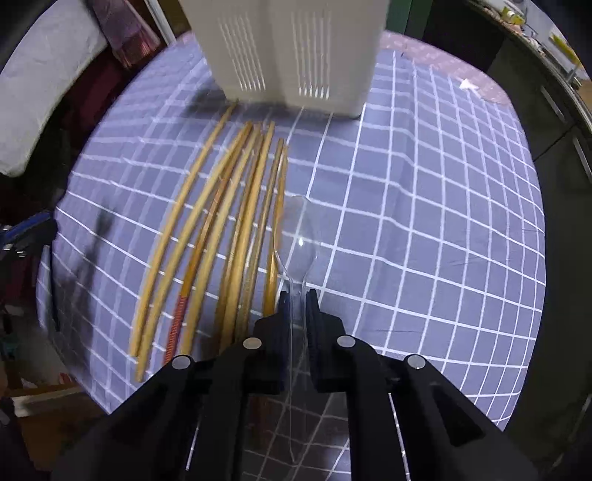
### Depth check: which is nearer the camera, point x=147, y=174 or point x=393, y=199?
Point x=393, y=199

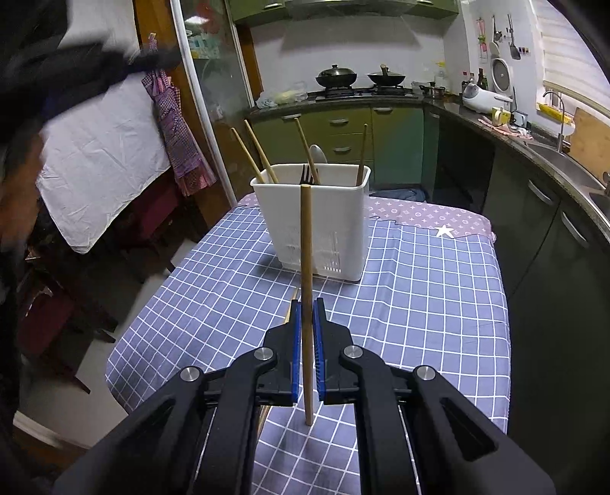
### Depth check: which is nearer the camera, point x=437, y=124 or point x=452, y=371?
Point x=452, y=371

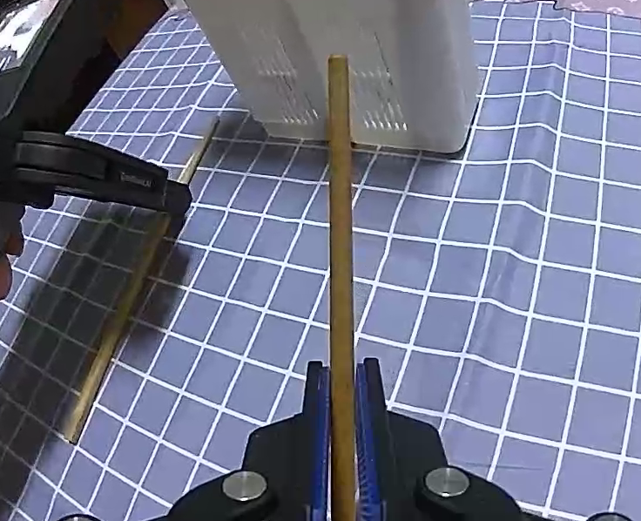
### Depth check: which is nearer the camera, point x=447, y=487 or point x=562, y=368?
Point x=447, y=487

